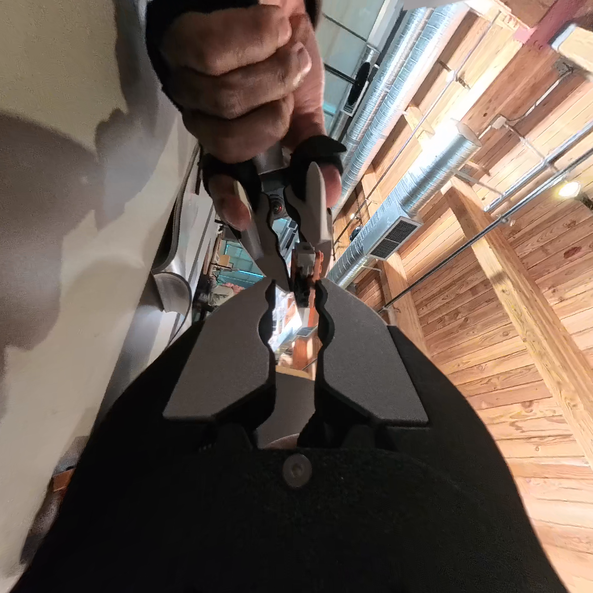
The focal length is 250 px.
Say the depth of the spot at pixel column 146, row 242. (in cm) I'd say 22.1 centimeters.
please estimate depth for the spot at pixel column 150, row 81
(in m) Close to 0.158 meters.
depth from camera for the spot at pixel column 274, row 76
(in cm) It's 12.4 centimeters away.
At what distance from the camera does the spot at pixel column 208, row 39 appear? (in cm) Approximately 10.5 centimeters.
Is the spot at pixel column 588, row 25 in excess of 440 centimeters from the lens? No
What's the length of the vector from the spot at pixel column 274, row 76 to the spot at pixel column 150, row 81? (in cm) Roughly 9.2 centimeters.
